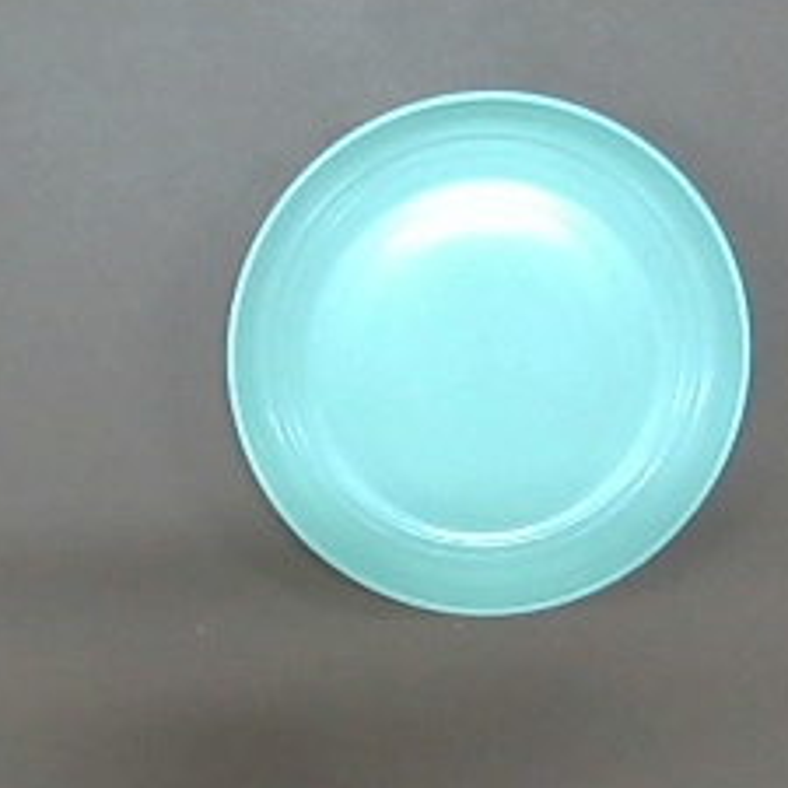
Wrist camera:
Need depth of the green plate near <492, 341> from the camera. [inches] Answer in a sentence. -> The z-distance from the camera to the green plate near <492, 341> is 20.9 in.
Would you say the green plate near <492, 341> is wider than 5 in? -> yes
